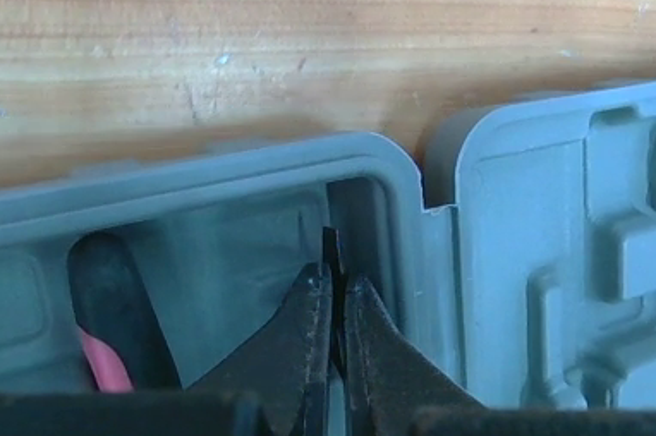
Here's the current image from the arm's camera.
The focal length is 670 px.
How far should the end effector advance along its axis to be level with the grey tool case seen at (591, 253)? [mm] Return JSON.

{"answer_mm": 33}

How far left or right should I steer the arm to line up with the grey tool case? [mm] Return JSON. Use signs: + is right.

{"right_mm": 72}

